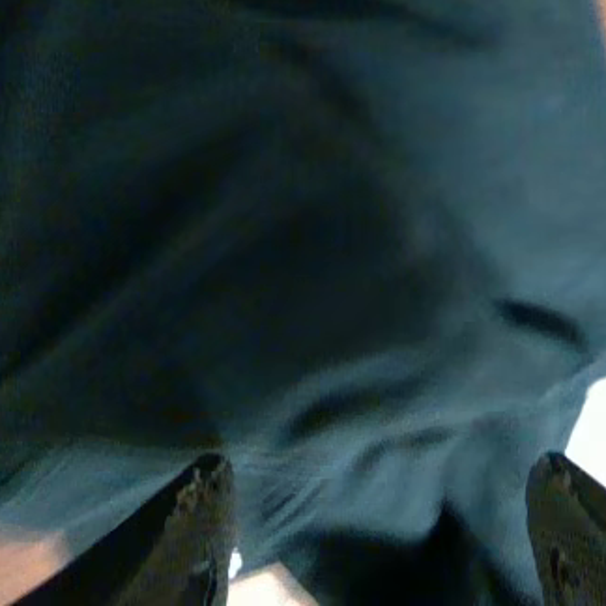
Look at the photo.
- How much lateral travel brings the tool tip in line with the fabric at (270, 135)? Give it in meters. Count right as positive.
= -0.028
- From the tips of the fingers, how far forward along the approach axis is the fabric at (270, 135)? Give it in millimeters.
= 82
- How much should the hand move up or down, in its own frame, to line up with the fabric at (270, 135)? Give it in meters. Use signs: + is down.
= -0.035
